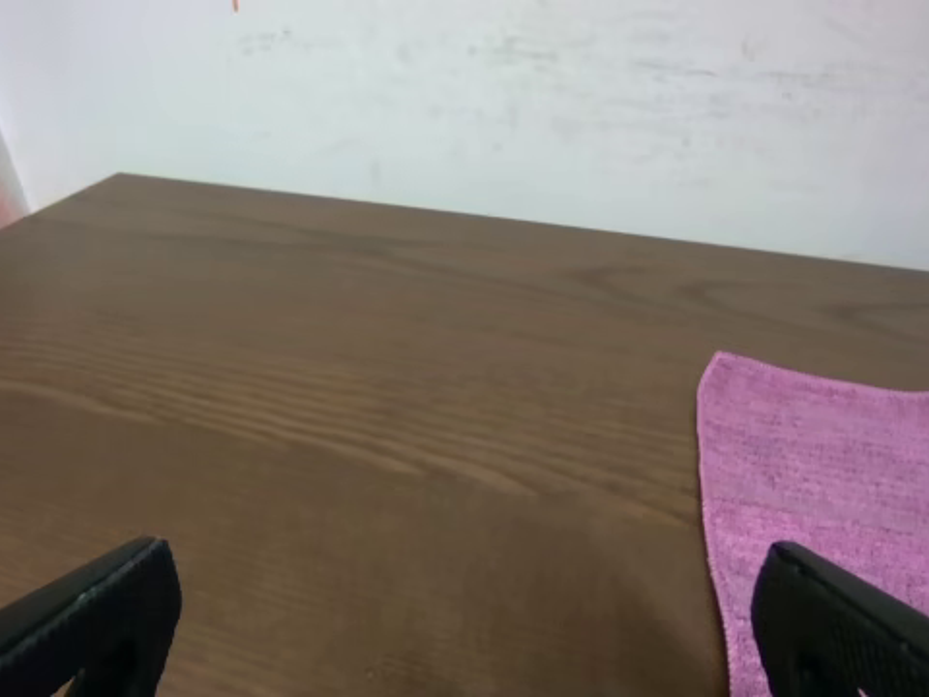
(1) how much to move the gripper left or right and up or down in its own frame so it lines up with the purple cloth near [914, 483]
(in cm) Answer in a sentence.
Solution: Aligning the claw with the purple cloth near [914, 483] in the gripper's frame takes 24.6 cm right and 14.1 cm down.
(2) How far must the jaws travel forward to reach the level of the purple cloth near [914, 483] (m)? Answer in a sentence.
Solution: Along the gripper's pointing direction, the purple cloth near [914, 483] lies ahead of the fingertips by 0.201 m.
